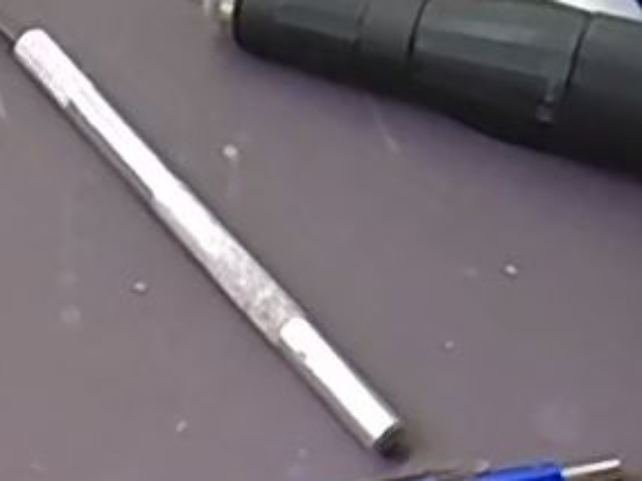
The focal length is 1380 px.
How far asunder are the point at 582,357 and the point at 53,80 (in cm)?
12.0

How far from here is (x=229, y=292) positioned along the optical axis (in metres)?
0.258

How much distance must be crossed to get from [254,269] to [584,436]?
0.068 m

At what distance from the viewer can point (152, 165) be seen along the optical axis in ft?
0.892

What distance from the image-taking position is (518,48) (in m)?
0.266

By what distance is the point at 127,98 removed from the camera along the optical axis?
11.29 inches

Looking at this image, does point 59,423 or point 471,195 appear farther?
point 471,195

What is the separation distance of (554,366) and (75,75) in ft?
0.368

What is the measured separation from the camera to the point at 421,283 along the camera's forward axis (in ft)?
0.872

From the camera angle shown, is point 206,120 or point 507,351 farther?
point 206,120

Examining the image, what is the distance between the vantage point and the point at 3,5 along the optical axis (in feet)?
0.984

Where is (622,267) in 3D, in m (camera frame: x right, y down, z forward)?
(0.060, 0.005, 0.269)

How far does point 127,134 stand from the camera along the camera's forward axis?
0.904 feet

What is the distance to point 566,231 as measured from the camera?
27.4 centimetres

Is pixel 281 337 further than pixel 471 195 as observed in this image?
No

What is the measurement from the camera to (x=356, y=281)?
0.266 metres

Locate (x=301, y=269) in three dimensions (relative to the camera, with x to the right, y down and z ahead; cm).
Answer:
(-0.4, 0.6, 26.7)

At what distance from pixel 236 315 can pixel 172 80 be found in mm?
58

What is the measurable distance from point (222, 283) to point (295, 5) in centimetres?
6.0

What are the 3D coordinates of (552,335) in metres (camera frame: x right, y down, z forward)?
(0.044, 0.018, 0.259)

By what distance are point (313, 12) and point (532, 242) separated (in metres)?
0.063
